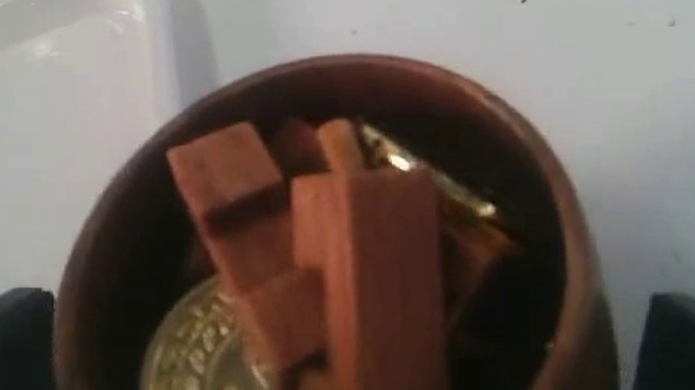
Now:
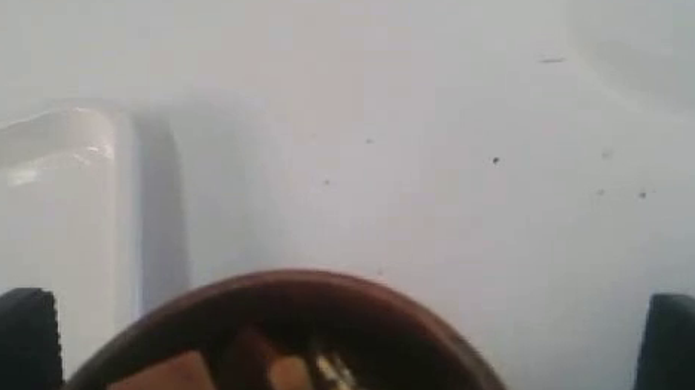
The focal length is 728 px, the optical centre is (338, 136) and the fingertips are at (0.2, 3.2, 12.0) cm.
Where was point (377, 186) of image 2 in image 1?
[405, 32]
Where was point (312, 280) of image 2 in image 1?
[353, 62]
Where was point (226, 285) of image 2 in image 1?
[269, 72]
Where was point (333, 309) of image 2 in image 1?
[374, 89]
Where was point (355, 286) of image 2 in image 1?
[395, 66]
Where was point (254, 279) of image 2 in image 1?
[296, 66]
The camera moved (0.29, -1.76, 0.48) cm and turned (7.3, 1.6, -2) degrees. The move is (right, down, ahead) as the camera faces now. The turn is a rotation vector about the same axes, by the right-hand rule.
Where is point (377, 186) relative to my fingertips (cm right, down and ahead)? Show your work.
Same point in image 1: (405, 32)
Lens distortion: small
With the camera's turn undone = (405, 32) rotated by (-7.3, -1.6, 2) degrees = (386, 128)
Parallax in y = 128 − 186 = -58 px
Pixels from centre = 128 − 136 = -8 px
Depth = (focal length × move down − pixels from centre × move ahead) / parallax = (728 × (-1.76) − (-8) × 0.48) / (-58) = (-1281.28 − (-3.84)) / (-58) = -1277.44 / (-58) = 22.0 cm
Right of the camera = (x − centre x) × depth / focal length = (377 − 338) × 22.0 / 728 = 1.2 cm
Down from the camera = (y − centre y) × depth / focal length = (186 − 136) × 22.0 / 728 = 1.5 cm
Offset = (right, down, depth) − fingertips = (1.2, 1.5, 22.0) − (0.2, 3.2, 12.0) = (1.0, -1.7, 10.0) cm
Between the fingers? no
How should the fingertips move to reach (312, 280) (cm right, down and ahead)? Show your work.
Same point in image 1: (353, 62)
Lens distortion: small
With the camera's turn undone = (353, 62) rotated by (-7.3, -1.6, 2) degrees = (334, 155)
Parallax in y = 155 − 280 = -125 px
Pixels from centre = 155 − 136 = 19 px
Depth = (focal length × move down − pixels from centre × move ahead) / parallax = (728 × (-1.76) − 19 × 0.48) / (-125) = (-1281.28 − 9.12) / (-125) = -1290.4 / (-125) = 10.3 cm
Right of the camera = (x − centre x) × depth / focal length = (312 − 338) × 10.3 / 728 = -0.4 cm
Down from the camera = (y − centre y) × depth / focal length = (280 − 136) × 10.3 / 728 = 2.0 cm
Offset = (right, down, depth) − fingertips = (-0.4, 2.0, 10.3) − (0.2, 3.2, 12.0) = (-0.6, -1.2, -1.7) cm
Between the fingers? maybe
